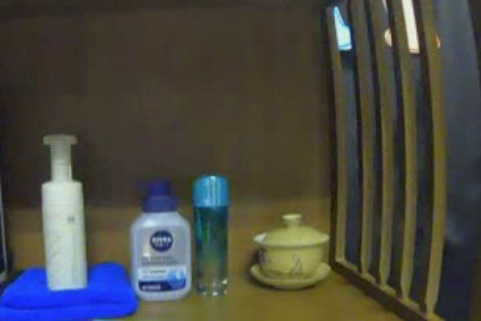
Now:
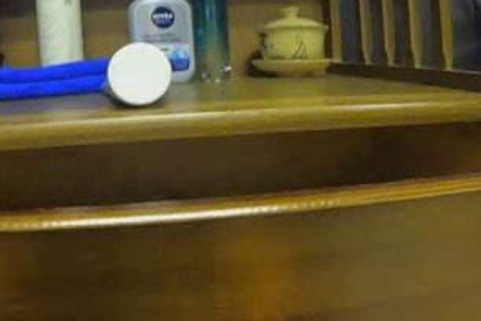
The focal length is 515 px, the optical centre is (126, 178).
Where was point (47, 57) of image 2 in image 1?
[51, 275]
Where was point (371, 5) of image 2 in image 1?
[373, 210]
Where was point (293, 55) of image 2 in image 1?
[289, 272]
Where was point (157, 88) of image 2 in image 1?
out of view
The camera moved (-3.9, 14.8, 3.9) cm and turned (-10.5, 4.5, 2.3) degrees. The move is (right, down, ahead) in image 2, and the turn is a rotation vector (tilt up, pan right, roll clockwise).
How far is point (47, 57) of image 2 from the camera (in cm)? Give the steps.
In image 1: (51, 275)
Lens distortion: too large to triangulate
Estimated depth ≈ 48.5 cm
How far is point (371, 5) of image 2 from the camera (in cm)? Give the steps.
In image 1: (373, 210)
Lens distortion: too large to triangulate
Estimated depth ≈ 46.9 cm
